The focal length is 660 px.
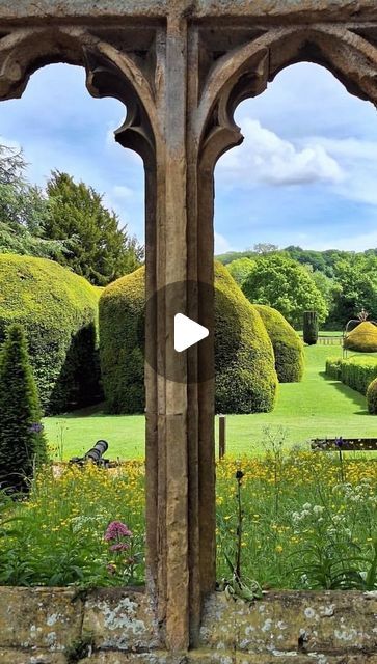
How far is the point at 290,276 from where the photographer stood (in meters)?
38.2

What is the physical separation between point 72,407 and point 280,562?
910cm

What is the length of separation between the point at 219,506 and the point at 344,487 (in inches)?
33.9

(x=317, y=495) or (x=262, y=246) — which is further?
(x=262, y=246)

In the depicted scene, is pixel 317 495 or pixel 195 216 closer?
pixel 195 216

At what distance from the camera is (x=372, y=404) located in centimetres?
1145

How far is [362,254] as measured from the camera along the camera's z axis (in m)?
48.5

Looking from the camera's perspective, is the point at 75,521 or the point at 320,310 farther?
the point at 320,310

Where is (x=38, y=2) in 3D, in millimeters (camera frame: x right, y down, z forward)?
(-394, -868, 1740)

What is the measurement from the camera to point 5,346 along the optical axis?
598 cm

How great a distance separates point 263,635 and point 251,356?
9.26m

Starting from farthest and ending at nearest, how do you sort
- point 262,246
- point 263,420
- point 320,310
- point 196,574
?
point 262,246
point 320,310
point 263,420
point 196,574

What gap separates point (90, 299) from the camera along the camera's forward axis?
1247 centimetres

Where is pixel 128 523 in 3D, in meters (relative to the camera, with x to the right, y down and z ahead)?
(-0.39, 1.25, 4.33)

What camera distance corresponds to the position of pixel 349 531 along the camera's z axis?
347 cm

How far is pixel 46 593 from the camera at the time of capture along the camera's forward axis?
1.73m

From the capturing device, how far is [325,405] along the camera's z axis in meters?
13.0

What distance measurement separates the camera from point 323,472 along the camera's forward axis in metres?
5.95

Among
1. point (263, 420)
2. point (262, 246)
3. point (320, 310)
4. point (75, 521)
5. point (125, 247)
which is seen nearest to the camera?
point (75, 521)

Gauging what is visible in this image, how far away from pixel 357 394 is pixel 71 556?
1288cm

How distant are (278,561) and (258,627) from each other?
1.54 meters

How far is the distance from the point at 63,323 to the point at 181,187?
9750 millimetres

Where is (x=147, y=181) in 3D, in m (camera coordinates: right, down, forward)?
(-0.11, -0.41, 1.77)
